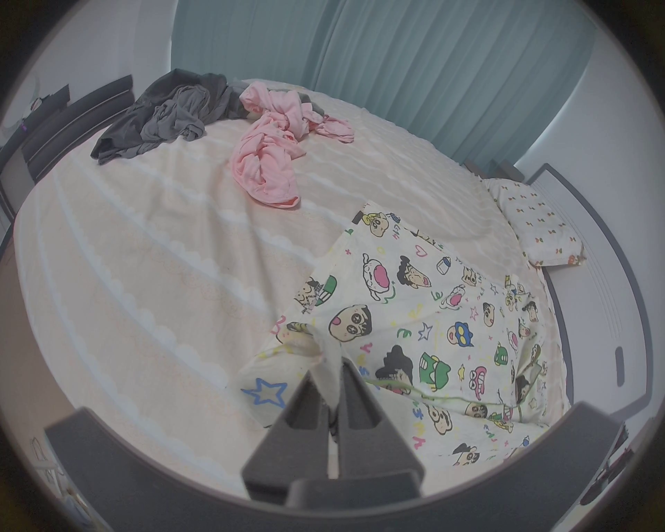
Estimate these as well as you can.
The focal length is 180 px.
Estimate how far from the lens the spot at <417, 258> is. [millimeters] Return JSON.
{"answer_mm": 253}
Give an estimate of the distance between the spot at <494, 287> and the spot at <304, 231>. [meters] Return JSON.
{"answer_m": 0.378}
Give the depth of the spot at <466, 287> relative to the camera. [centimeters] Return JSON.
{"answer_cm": 26.1}
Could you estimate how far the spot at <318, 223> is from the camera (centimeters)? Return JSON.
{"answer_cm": 23.3}
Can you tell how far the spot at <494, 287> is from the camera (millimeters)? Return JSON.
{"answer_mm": 284}
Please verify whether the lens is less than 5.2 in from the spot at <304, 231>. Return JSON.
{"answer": false}
